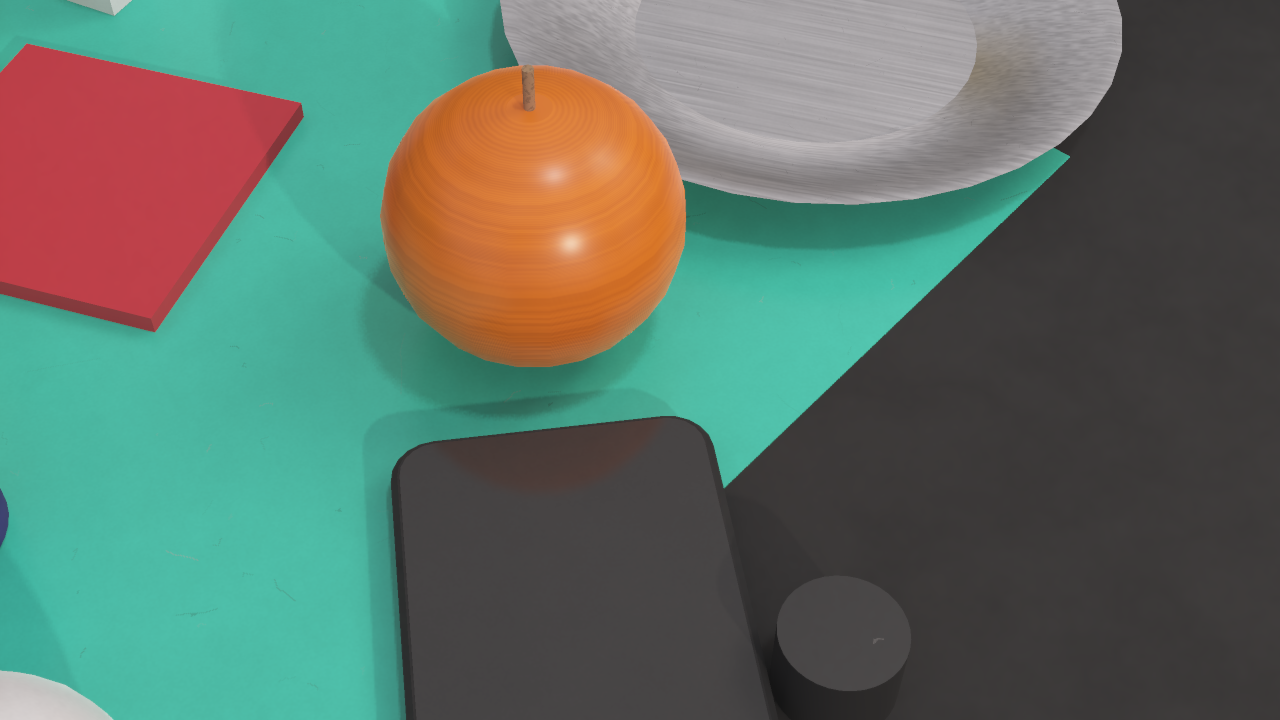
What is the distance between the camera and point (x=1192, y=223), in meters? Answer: about 0.404 m
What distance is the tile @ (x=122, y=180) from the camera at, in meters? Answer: about 0.401 m
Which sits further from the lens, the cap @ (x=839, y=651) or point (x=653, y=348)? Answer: point (x=653, y=348)
